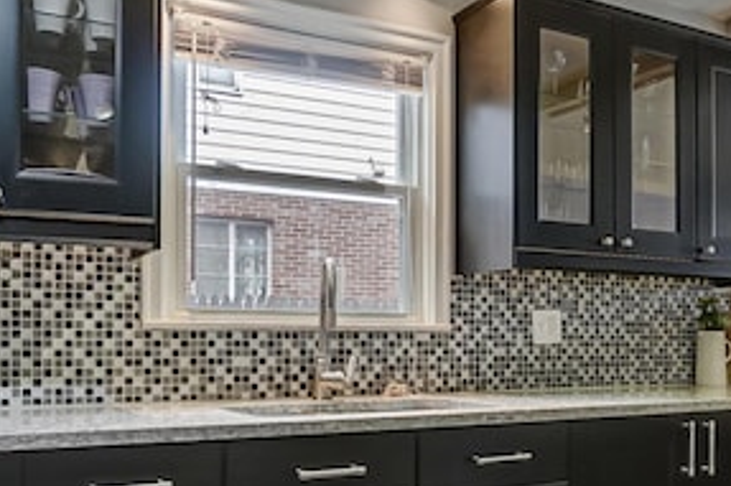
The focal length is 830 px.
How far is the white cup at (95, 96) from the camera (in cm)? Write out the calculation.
Edge pixels: (95, 72), (95, 122)
Real size ≈ 12.3 cm
Size in pixels = 122 − 72 = 50 px
Depth = focal length × real size ÷ size in pixels = 830 × 12.3 ÷ 50 = 204.2 cm
